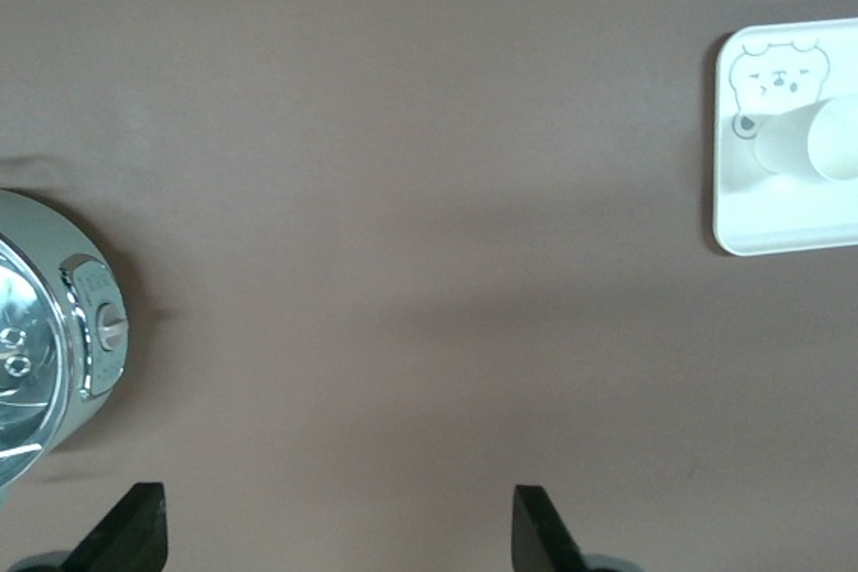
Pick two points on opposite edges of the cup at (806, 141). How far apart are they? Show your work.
Actual size ≈ 6.3 cm
Edge pixels: (806, 107), (806, 178)
Apparent size = 178 − 107 = 71 px
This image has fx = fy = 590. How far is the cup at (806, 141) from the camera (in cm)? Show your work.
Distance = focal length × actual size ÷ apparent size = 590 × 6.3 ÷ 71 = 52.4 cm
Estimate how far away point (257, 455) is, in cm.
61.7
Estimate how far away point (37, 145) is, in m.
0.55
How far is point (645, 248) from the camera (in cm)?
60.4
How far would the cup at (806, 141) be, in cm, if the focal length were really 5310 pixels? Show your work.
Distance = focal length × actual size ÷ apparent size = 5310 × 6.3 ÷ 71 = 471.2 cm
